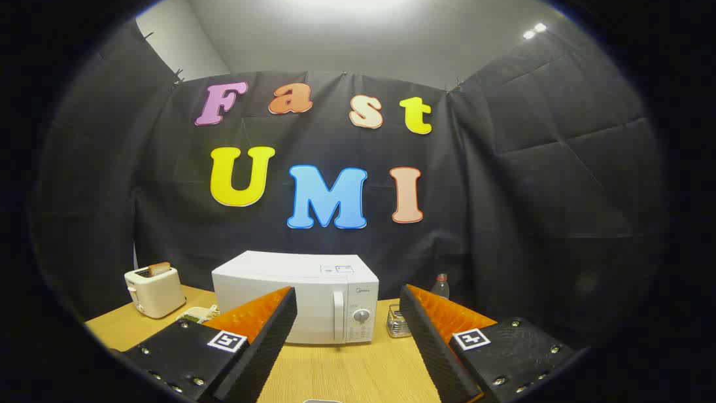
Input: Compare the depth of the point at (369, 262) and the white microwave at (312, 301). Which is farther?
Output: The point at (369, 262).
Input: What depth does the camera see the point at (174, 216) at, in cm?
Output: ~72.0 cm.
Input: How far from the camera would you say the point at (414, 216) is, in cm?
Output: ~97.8 cm.
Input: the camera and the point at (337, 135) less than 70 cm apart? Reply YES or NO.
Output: NO.
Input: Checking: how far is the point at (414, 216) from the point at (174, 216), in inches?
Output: ~44.9 in.
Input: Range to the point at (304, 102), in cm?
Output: ~96.8 cm.
